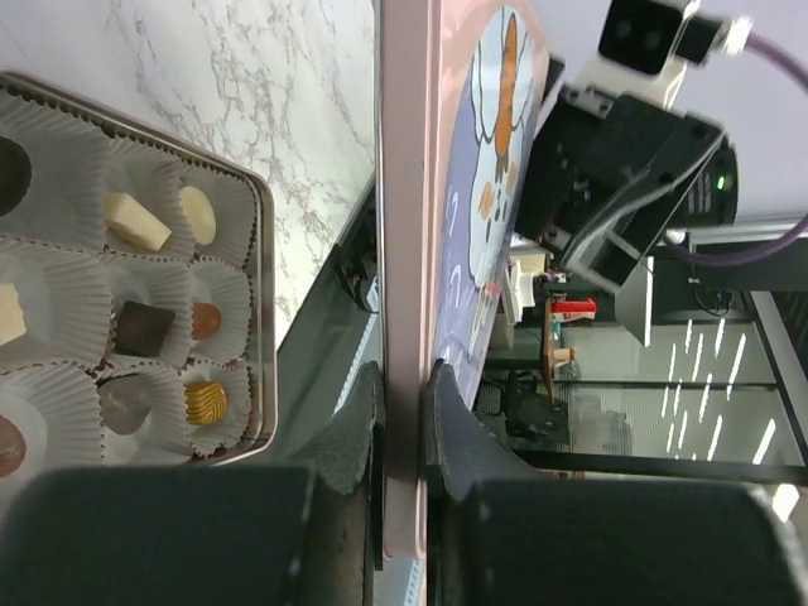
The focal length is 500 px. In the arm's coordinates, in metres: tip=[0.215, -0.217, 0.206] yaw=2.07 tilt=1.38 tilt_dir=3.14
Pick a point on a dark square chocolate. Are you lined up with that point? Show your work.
Dark square chocolate: pixel (144, 325)
Spot straight below the gripper: (40, 372)
Error right in the image: about 0.057 m
Error up in the image: about 0.027 m
Image right, in the arm's axes = (cos(yaw), sin(yaw)) = (cos(2.07), sin(2.07)) = (-0.479, 0.878)
Image up, in the arm's axes = (-sin(yaw), cos(yaw)) = (-0.878, -0.479)
Move = error right * image right + error up * image up = 0.057 * (-0.479, 0.878) + 0.027 * (-0.878, -0.479) = (-0.051, 0.037) m
Goal = tip + move = (0.215, -0.217) + (-0.051, 0.037) = (0.164, -0.180) m
Distance to move = sqrt((-0.051)^2 + 0.037^2) = 0.063 m
Lined up (within 0.02 m)? 0.063 >= 0.02, so no
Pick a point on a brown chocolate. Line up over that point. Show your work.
Brown chocolate: pixel (206, 314)
Spot straight below the gripper: (40, 372)
Error right in the image: about 0.105 m
Error up in the image: about 0.038 m
Image right, in the arm's axes = (cos(yaw), sin(yaw)) = (cos(2.07), sin(2.07)) = (-0.479, 0.878)
Image up, in the arm's axes = (-sin(yaw), cos(yaw)) = (-0.878, -0.479)
Move = error right * image right + error up * image up = 0.105 * (-0.479, 0.878) + 0.038 * (-0.878, -0.479) = (-0.084, 0.074) m
Goal = tip + move = (0.215, -0.217) + (-0.084, 0.074) = (0.131, -0.143) m
Distance to move = sqrt((-0.084)^2 + 0.074^2) = 0.112 m
Lined up before moving (within 0.02 m)? 0.112 >= 0.02, so no
